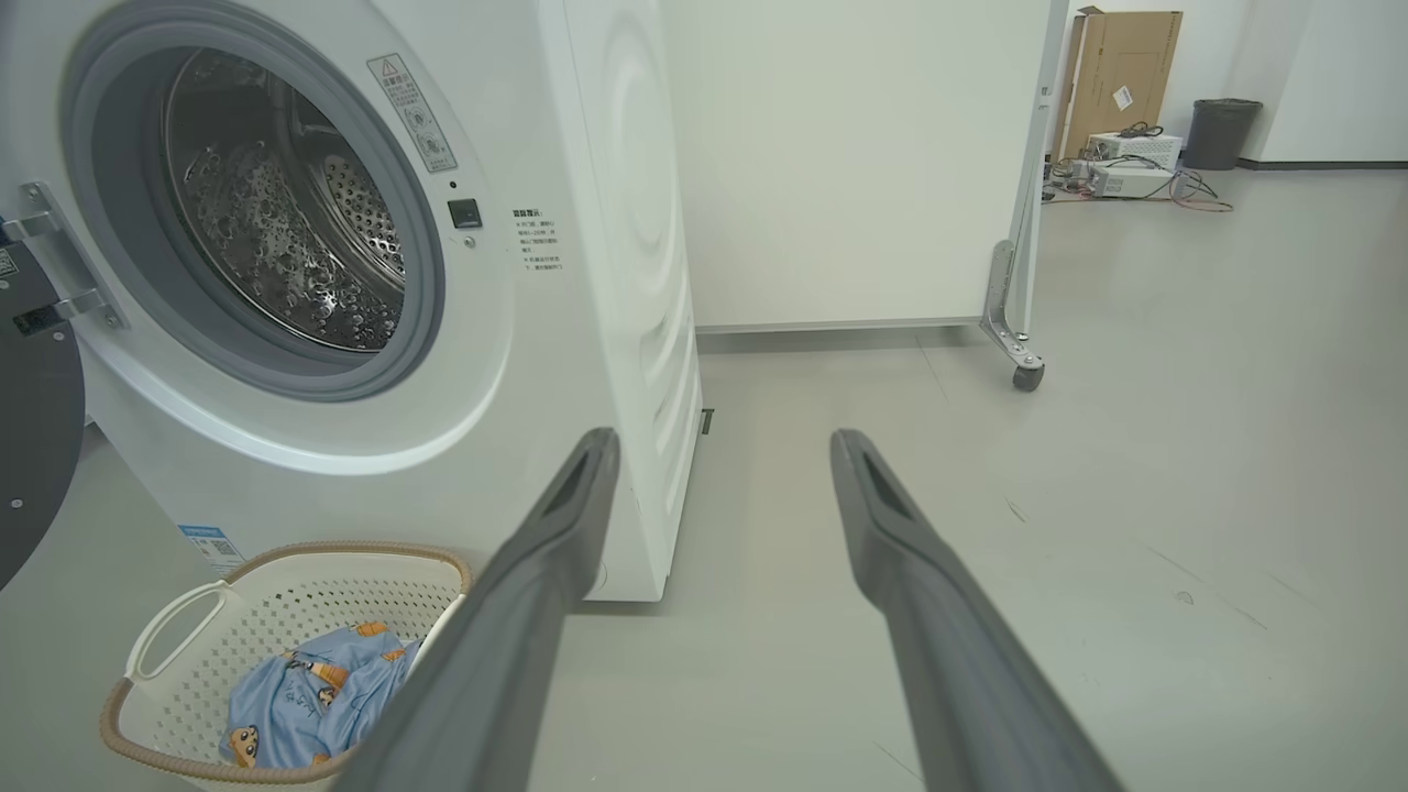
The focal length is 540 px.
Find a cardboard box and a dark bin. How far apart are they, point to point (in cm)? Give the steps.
Cardboard box: at (1122, 42), depth ~ 234.7 cm
Dark bin: at (1224, 117), depth ~ 222.4 cm
Offset in the image plane ~ 53.9 cm
Depth offset = 234.7 - 222.4 = 12.3 cm
Distance = sqrt(offset in the image plane**2 + depth offset**2) = sqrt(53.9**2 + 12.3**2) = 55.3 cm
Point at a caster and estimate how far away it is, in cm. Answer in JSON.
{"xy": [1029, 375], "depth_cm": 97.3}
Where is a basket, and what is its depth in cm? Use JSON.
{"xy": [320, 586], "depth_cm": 60.0}
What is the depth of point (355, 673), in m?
0.521
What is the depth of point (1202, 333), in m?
1.128
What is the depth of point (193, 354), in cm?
51.8
